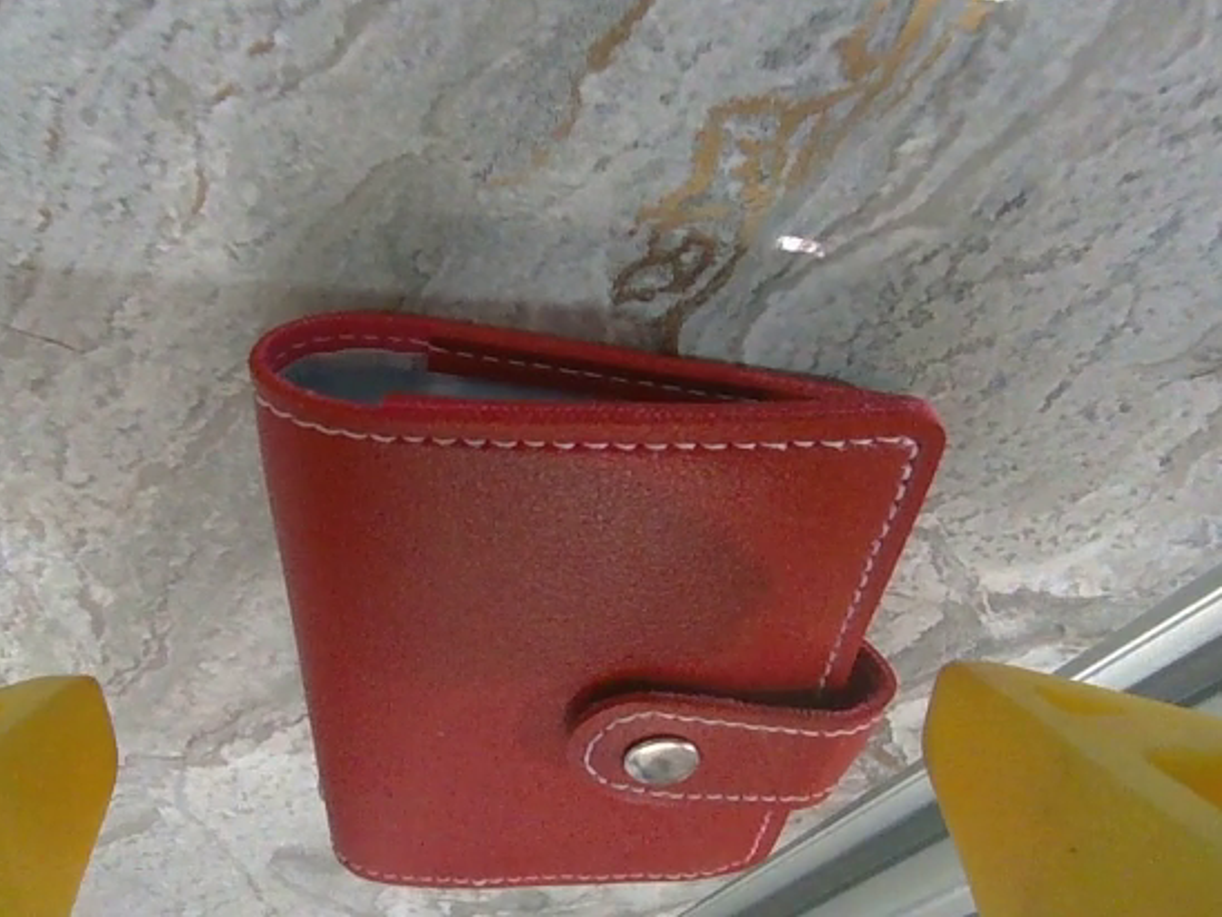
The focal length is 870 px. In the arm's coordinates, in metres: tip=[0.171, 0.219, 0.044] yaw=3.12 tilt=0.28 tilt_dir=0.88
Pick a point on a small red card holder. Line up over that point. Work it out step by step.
Small red card holder: at (585, 583)
Where the gripper would land: (536, 624)
Offset right in the picture ≈ 0.005 m
Offset up in the picture ≈ 0.007 m
Picture right, in the arm's axes = (cos(yaw), sin(yaw)) = (cos(3.12), sin(3.12)) = (-1.000, 0.022)
Picture up, in the arm's axes = (-sin(yaw), cos(yaw)) = (-0.022, -1.000)
Move = offset right * picture right + offset up * picture up = 0.005 * (-1.000, 0.022) + 0.007 * (-0.022, -1.000) = (-0.005, -0.007) m
New position = tip + move = (0.171, 0.219) + (-0.005, -0.007) = (0.166, 0.212) m
Length of the move = sqrt((-0.005)^2 + (-0.007)^2) = 0.009 m
Lined up before moving (within 0.02 m)? 0.009 < 0.02, so yes
